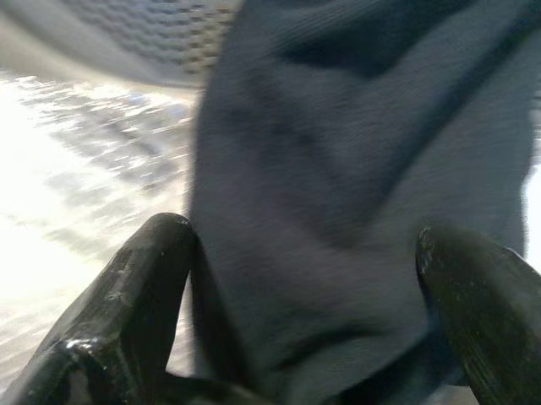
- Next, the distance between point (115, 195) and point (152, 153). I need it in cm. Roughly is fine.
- ~2cm
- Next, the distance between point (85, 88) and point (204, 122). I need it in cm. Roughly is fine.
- ~7cm
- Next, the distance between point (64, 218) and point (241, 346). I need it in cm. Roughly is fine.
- ~8cm
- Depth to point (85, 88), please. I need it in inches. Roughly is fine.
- ~6in
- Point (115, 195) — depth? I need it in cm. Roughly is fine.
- ~12cm
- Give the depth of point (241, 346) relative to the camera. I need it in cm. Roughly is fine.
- ~10cm
